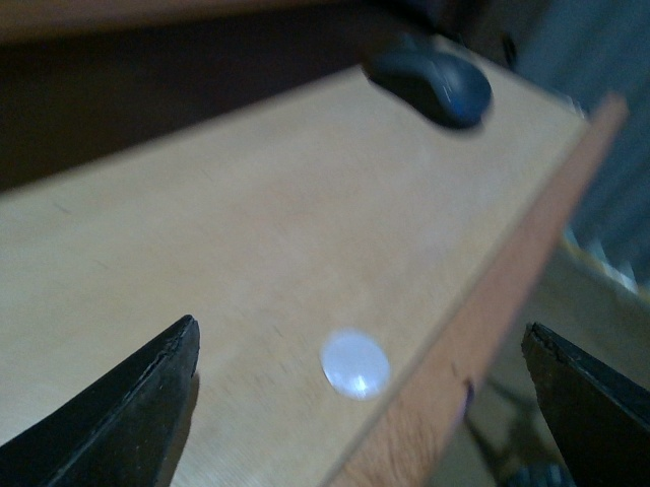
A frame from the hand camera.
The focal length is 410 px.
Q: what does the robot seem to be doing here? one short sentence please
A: it seems to be reaching toward a small white round thing on a table.
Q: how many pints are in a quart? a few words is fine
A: two pints
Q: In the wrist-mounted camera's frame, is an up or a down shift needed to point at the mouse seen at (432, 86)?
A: up
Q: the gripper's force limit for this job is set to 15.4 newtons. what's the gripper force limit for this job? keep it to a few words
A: 15.4 newtons
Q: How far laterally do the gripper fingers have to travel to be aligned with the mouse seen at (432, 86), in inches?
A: right 2.7 in
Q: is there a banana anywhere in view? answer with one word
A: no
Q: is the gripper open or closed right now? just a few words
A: it's open
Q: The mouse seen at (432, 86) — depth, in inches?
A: 11.4 in
